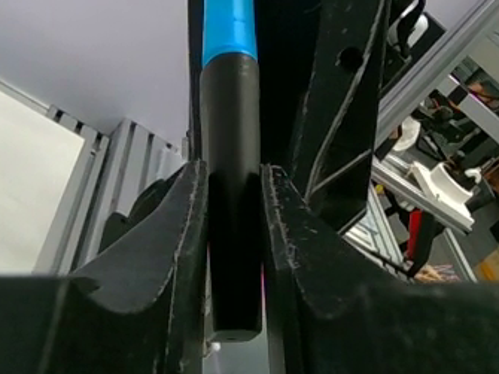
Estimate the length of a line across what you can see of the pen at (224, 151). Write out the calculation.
Actual size ≈ 1.4 cm
Opposite edges: (204, 152), (257, 151)
Size in pixels = √((257 - 204)² + (152 - 151)²) = 53 px
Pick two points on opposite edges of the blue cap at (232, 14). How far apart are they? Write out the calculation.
Actual size ≈ 1.5 cm
Opposite edges: (204, 14), (253, 14)
Size in pixels = 253 - 204 = 49 px
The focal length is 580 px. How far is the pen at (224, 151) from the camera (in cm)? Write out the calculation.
Distance from the camera = focal length · actual size / size in pixels = 580 · 1.4 / 53 = 15.3 cm
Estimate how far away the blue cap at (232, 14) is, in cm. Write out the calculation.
Distance from the camera = focal length · actual size / size in pixels = 580 · 1.5 / 49 = 17.8 cm
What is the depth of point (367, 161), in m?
0.220
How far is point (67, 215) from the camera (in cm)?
60.8
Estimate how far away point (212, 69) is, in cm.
16.1
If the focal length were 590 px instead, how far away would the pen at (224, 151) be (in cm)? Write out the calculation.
Distance from the camera = focal length · actual size / size in pixels = 590 · 1.4 / 53 = 15.6 cm
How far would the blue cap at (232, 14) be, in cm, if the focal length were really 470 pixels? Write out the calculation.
Distance from the camera = focal length · actual size / size in pixels = 470 · 1.5 / 49 = 14.4 cm
